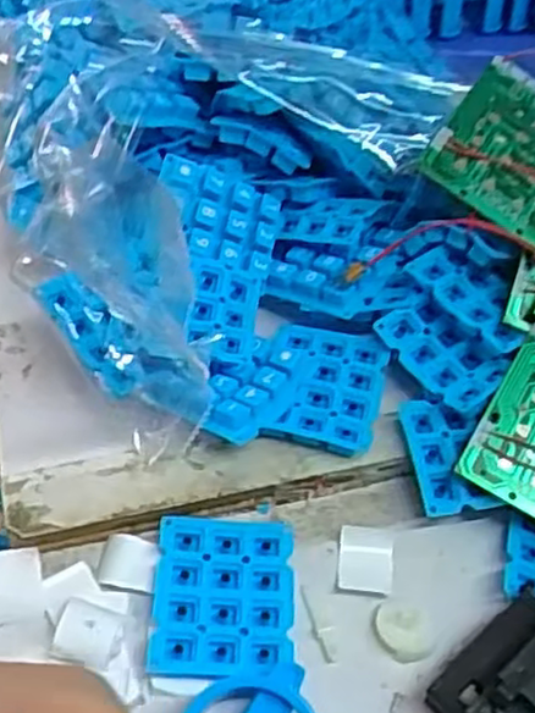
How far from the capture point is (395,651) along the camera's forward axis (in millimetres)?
314

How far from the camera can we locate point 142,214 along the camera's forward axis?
1.235 ft

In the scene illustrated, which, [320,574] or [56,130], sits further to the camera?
[56,130]

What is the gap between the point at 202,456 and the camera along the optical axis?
0.353 metres

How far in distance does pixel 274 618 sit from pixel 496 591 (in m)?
0.087

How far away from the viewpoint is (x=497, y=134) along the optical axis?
37.8 centimetres

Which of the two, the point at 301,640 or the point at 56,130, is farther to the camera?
the point at 56,130

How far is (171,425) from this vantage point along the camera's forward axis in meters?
0.348

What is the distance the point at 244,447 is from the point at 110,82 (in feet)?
0.551

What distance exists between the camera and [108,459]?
0.348m

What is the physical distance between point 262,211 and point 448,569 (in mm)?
177

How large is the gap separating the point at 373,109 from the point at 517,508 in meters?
0.190

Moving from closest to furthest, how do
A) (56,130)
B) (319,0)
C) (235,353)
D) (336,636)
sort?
(336,636) → (235,353) → (56,130) → (319,0)

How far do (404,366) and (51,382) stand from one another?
150 millimetres

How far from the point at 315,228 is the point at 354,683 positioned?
0.197m

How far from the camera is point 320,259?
1.296 ft

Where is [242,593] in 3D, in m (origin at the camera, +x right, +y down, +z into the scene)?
(-0.009, 0.087, 0.320)

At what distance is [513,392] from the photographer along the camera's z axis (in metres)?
0.349

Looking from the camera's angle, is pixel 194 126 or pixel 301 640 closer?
pixel 301 640

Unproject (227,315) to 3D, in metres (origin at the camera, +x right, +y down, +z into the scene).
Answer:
(-0.017, -0.017, 0.374)

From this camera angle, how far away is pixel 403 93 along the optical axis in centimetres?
40.1

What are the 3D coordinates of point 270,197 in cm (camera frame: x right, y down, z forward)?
(0.1, -7.3, 40.5)

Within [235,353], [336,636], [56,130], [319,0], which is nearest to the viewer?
[336,636]
